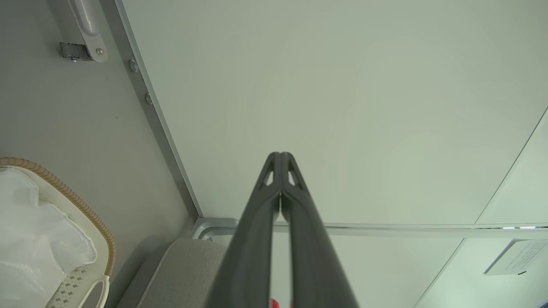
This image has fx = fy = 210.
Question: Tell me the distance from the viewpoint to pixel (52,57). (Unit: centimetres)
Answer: Its depth is about 40.8 cm.

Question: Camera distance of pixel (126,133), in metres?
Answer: The camera is 0.607 m from pixel (126,133).

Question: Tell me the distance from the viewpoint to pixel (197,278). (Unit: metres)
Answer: It's about 0.550 m away.

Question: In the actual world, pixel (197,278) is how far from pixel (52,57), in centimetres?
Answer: Best guess: 61.9 cm.

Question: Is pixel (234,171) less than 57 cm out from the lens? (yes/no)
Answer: No.

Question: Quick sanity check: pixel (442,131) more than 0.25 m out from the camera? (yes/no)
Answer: Yes.

